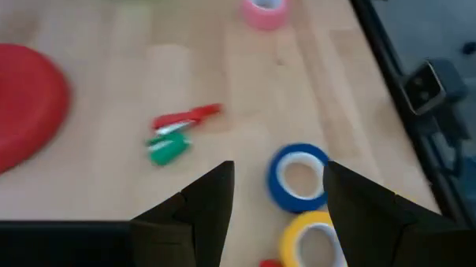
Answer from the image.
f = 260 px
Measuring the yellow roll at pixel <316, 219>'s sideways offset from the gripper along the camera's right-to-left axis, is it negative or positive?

negative

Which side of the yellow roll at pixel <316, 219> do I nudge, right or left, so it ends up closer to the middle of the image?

right

